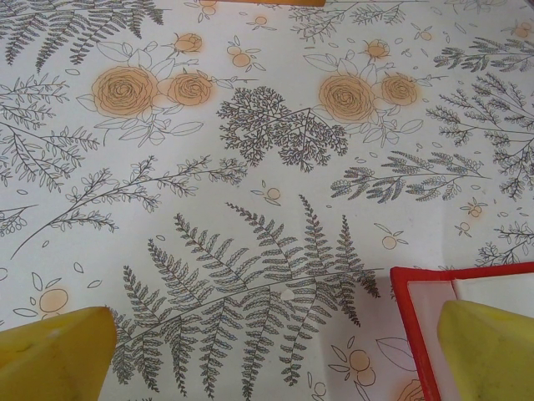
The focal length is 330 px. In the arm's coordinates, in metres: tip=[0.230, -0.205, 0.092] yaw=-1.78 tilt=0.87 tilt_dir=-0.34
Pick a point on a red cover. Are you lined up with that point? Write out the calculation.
Red cover: pixel (401, 275)
Where the gripper would land, going straight down: (252, 328)
Error right in the picture ≈ 0.080 m
Error up in the picture ≈ 0.025 m
Picture right, in the arm's axes = (cos(yaw), sin(yaw)) = (cos(-1.78), sin(-1.78)) = (-0.208, -0.978)
Picture up, in the arm's axes = (-sin(yaw), cos(yaw)) = (0.978, -0.208)
Move = error right × picture right + error up × picture up = 0.080 × (-0.208, -0.978) + 0.025 × (0.978, -0.208) = (0.008, -0.083) m
Goal = tip + move = (0.230, -0.205) + (0.008, -0.083) = (0.238, -0.288) m
Length of the move = √(0.008² + (-0.083)²) = 0.083 m
Lined up (within 0.02 m)? 0.083 ≥ 0.02, so no
